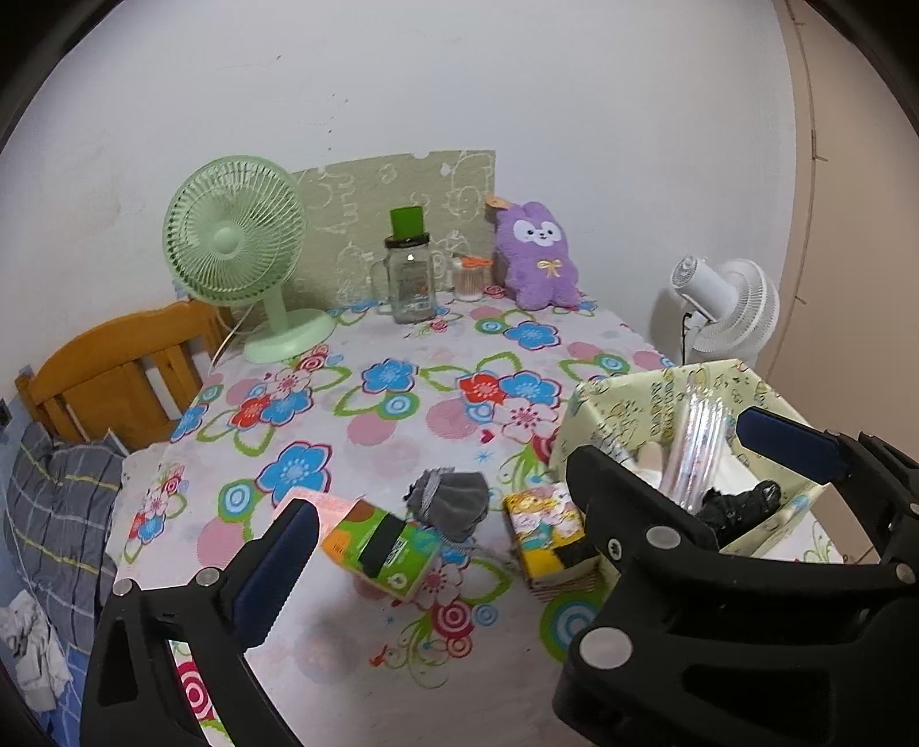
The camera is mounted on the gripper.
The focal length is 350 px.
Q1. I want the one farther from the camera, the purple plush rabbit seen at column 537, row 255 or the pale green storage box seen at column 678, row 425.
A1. the purple plush rabbit

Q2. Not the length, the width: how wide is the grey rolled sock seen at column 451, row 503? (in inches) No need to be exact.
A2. 2 in

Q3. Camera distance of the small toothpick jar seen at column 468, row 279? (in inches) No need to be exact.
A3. 24 in

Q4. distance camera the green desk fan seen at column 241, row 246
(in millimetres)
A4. 352 mm

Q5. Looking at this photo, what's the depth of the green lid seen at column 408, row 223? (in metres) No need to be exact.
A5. 0.48 m

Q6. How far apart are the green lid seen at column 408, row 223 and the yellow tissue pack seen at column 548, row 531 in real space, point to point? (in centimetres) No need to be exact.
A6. 46 cm

